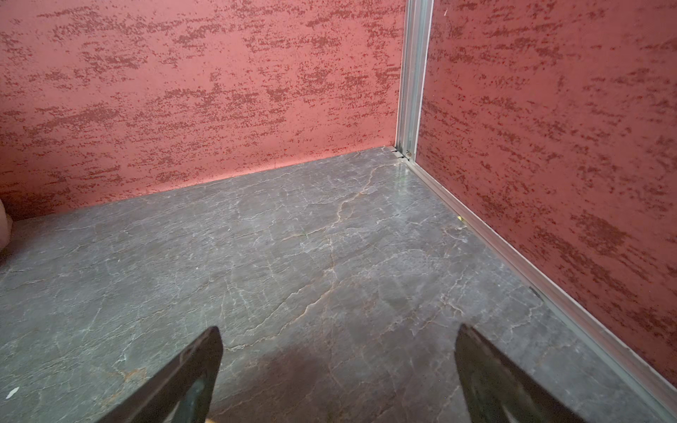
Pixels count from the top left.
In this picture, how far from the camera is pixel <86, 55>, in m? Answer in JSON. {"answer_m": 0.318}
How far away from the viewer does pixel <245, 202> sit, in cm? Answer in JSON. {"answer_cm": 36.5}
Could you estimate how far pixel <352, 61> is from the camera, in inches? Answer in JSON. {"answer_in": 16.1}
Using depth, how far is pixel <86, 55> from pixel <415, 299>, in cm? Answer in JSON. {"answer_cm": 49.8}
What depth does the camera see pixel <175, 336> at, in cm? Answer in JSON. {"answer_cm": 21.4}
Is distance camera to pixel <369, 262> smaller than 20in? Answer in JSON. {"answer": true}
